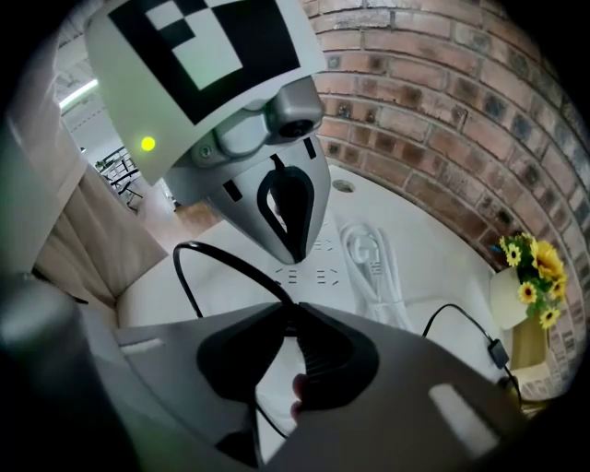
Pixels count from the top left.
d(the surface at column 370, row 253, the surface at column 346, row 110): 36cm
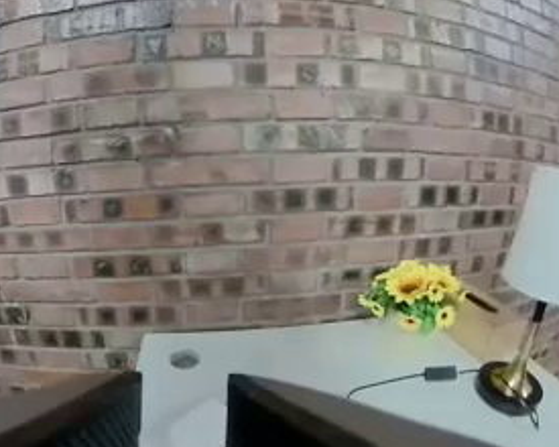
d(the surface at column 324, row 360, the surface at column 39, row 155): 68cm
